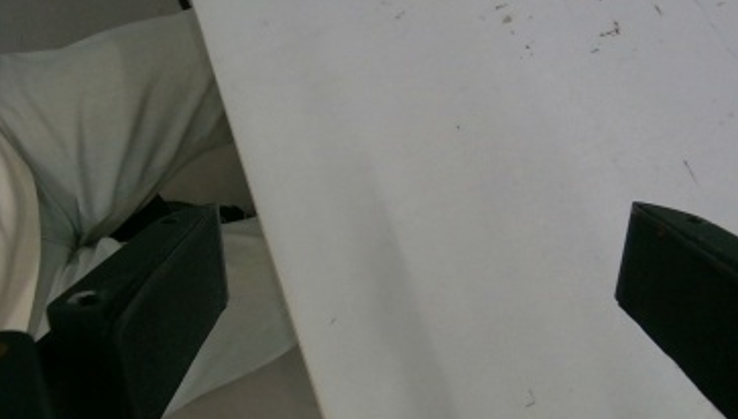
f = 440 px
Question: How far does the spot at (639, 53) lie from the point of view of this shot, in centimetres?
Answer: approx. 25.9 cm

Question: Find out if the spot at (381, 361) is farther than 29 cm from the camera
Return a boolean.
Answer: false

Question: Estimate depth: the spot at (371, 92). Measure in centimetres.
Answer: approx. 26.3 cm

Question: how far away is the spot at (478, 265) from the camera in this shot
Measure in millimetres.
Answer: approx. 236 mm

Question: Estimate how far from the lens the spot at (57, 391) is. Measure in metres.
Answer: approx. 0.061 m

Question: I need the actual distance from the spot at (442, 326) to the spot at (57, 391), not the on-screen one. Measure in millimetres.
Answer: approx. 190 mm

